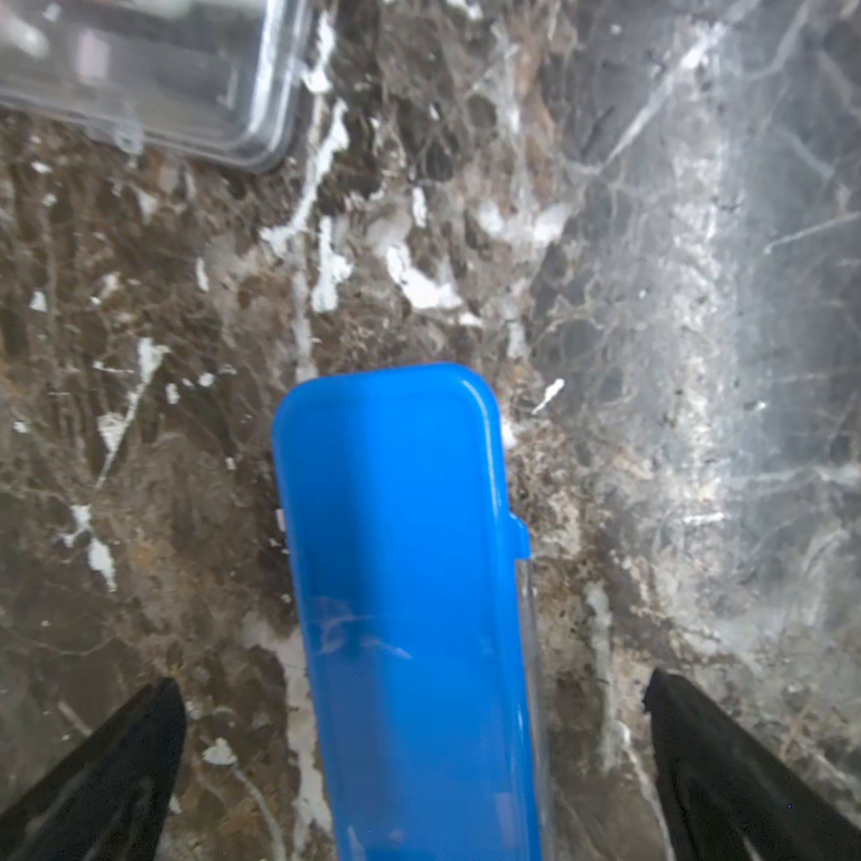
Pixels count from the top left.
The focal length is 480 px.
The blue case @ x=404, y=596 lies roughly 2 cm from the fingertips.
